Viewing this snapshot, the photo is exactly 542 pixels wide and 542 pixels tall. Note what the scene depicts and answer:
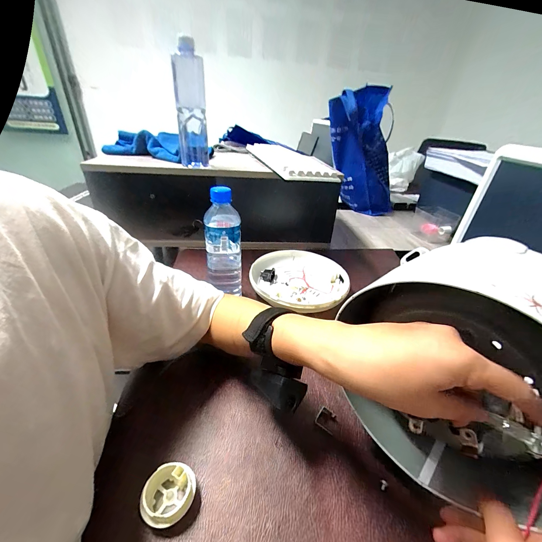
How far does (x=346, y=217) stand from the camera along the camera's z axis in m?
1.014

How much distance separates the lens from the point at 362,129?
934 millimetres

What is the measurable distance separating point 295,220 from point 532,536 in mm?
626

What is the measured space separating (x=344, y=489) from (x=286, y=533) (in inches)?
2.75

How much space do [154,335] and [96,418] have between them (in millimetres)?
99

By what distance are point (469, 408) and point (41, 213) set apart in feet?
1.212

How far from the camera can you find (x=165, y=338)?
314 mm

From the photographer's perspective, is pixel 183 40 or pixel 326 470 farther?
pixel 183 40

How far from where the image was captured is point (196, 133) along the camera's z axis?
23.49 inches

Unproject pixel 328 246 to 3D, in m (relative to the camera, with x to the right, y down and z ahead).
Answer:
(0.163, -0.070, 0.743)

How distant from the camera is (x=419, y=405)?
0.183 meters

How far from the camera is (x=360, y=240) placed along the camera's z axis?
2.735 feet

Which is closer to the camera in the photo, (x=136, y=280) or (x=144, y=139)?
(x=136, y=280)

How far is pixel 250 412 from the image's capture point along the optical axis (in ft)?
1.065

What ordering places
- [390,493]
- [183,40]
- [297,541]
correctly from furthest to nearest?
[183,40] > [390,493] > [297,541]

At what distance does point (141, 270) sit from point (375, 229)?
83.3 centimetres

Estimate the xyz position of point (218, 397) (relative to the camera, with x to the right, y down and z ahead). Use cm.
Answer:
(-6.9, 16.6, 33.8)

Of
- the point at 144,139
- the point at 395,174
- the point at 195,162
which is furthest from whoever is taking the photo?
the point at 395,174

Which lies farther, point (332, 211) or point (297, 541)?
point (332, 211)

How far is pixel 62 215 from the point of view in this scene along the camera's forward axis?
0.226 metres

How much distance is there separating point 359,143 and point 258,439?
3.356ft

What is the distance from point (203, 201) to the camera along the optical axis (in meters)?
0.693

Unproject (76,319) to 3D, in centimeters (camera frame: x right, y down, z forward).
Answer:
(-16.4, 4.0, 21.8)
